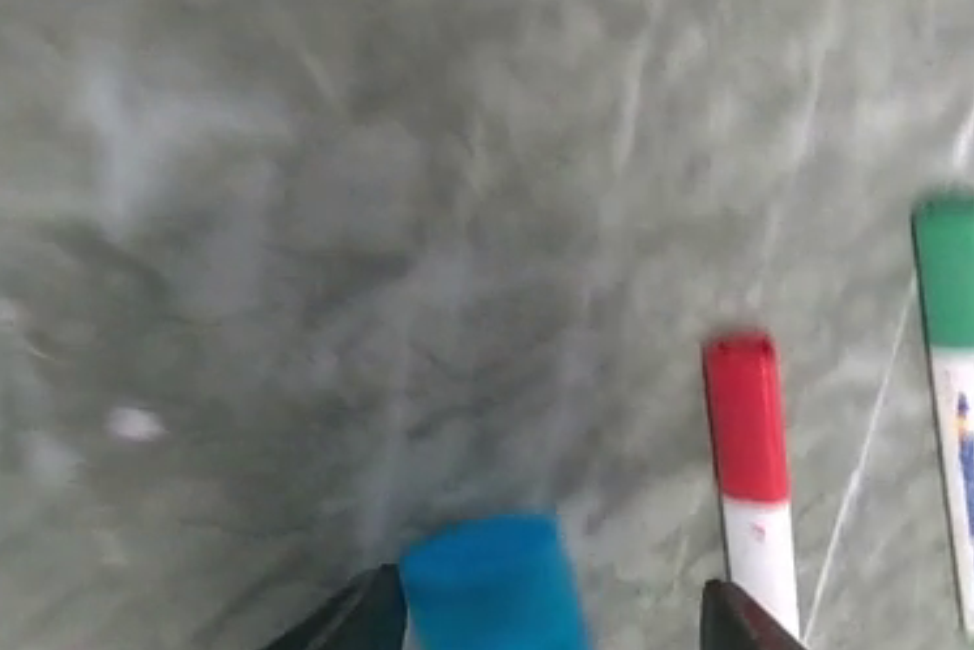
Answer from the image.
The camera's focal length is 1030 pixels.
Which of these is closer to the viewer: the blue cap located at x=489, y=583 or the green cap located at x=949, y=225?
the blue cap
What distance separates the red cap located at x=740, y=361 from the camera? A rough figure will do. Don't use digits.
seventeen centimetres
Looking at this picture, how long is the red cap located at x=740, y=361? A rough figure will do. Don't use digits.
three centimetres
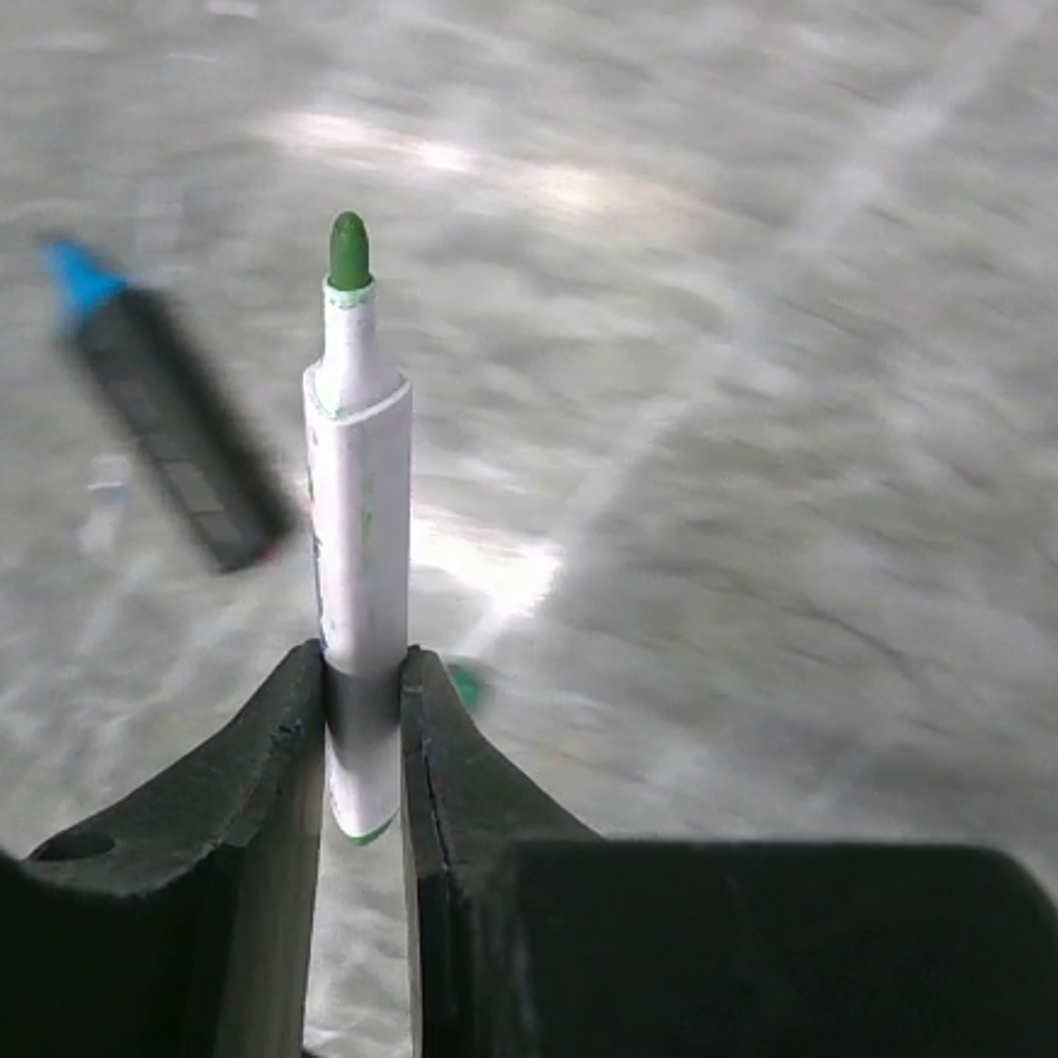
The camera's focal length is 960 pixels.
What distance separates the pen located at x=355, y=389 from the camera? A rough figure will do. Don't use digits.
ten centimetres
